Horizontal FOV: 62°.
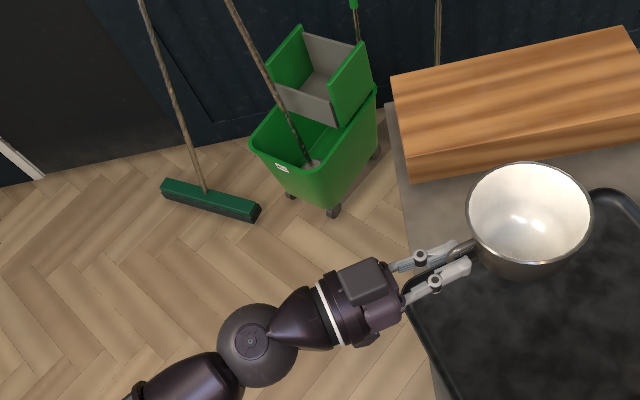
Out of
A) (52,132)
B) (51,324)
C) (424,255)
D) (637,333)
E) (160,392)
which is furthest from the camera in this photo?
(52,132)

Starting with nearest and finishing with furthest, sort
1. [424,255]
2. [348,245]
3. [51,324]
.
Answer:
[424,255] → [348,245] → [51,324]

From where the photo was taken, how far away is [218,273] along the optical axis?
204.2cm

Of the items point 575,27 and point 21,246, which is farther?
point 21,246

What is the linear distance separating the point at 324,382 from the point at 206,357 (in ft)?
4.468

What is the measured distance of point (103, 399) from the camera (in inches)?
73.99

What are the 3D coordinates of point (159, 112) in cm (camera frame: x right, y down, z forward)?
(-68.2, -37.2, 226.3)

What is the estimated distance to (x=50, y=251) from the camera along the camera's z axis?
230.5 cm

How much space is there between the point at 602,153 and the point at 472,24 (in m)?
1.191

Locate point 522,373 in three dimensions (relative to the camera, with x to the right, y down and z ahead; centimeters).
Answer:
(28.9, 24.8, 76.0)

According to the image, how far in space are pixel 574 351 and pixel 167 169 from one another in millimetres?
1977

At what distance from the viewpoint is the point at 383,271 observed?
45.7 centimetres

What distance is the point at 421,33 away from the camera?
1.978 m

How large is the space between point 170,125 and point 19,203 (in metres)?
0.853

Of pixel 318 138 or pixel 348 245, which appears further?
pixel 318 138

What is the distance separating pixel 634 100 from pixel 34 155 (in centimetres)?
241.0

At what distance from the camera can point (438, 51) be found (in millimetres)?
1867

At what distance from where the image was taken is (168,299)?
2.034 m

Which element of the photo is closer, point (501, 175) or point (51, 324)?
point (501, 175)

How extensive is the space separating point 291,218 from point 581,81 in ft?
4.404

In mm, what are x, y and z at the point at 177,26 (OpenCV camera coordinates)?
(-504, -613, 1884)

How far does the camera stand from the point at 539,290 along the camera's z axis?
81.7 centimetres

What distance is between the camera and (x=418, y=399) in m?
1.630
